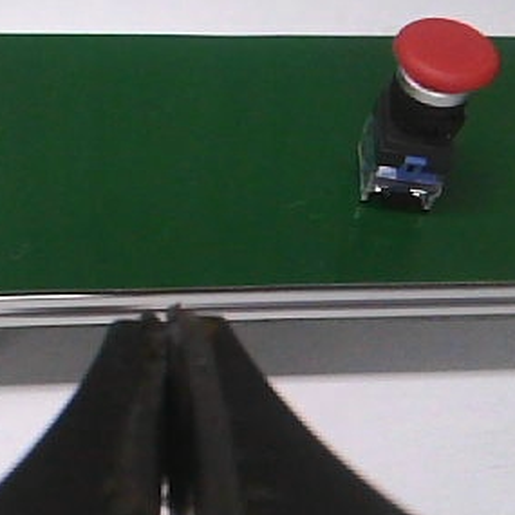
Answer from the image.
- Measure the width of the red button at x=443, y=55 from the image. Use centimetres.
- ~4 centimetres
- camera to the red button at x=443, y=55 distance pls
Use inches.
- ~13 inches
